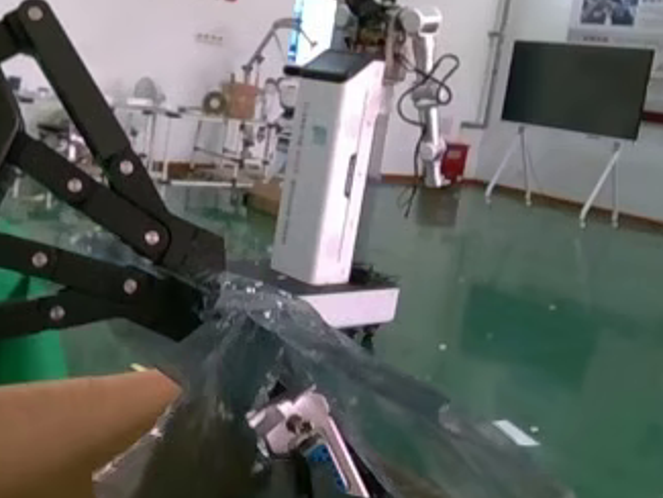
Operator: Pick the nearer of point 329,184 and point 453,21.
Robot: Point 329,184.
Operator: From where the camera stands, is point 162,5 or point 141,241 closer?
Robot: Point 141,241.
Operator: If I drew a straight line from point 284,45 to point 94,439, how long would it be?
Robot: Approximately 6.16 m.
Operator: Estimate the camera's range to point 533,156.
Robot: Approximately 7.68 m.
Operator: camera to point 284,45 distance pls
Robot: Approximately 6.40 m.
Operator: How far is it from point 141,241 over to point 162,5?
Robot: Approximately 6.14 m.
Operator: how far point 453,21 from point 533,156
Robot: Approximately 1.49 m.
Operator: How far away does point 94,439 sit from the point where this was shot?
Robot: Approximately 0.51 m.
